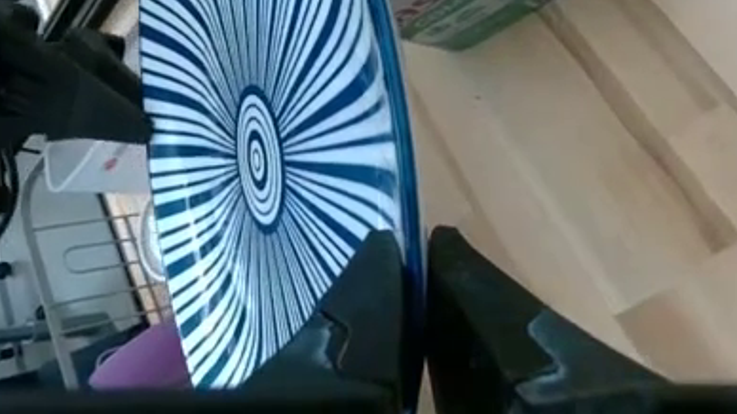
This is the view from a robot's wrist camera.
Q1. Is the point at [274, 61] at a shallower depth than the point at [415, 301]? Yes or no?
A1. no

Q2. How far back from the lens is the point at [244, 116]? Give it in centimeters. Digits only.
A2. 17.9

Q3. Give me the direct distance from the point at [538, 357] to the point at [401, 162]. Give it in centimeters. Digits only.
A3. 4.6

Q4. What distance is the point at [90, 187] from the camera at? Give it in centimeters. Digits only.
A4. 55.5

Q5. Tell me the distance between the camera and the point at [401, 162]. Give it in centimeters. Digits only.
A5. 10.3

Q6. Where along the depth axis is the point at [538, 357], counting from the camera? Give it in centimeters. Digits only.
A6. 6.5

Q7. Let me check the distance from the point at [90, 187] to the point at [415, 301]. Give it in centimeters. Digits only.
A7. 53.1

